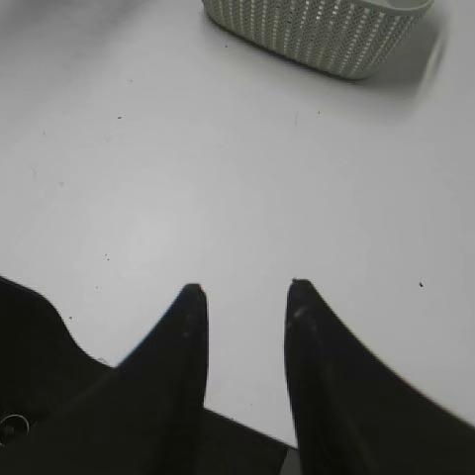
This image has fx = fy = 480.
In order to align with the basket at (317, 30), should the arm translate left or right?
right
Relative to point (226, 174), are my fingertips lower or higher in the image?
lower
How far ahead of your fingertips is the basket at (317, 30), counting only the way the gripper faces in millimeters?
309
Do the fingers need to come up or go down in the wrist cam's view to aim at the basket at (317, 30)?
up
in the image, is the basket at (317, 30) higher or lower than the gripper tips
higher
